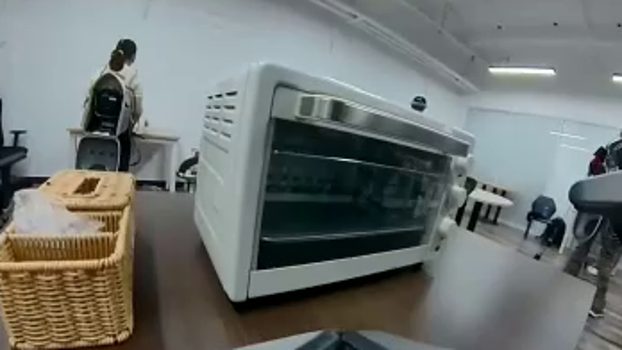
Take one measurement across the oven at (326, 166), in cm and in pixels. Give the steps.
Actual span ≈ 25.1 cm
Opposite edges: (289, 291), (350, 86)
Apparent span = √((350 - 289)² + (291 - 86)²) = 214 px
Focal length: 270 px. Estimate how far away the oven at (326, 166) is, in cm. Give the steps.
Distance from the camera = focal length · actual span / apparent span = 270 · 25.1 / 214 = 31.7 cm
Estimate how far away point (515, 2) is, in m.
3.252
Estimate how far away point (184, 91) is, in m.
2.959
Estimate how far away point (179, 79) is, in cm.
287.6
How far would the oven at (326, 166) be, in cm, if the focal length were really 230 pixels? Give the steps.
Distance from the camera = focal length · actual span / apparent span = 230 · 25.1 / 214 = 27.0 cm
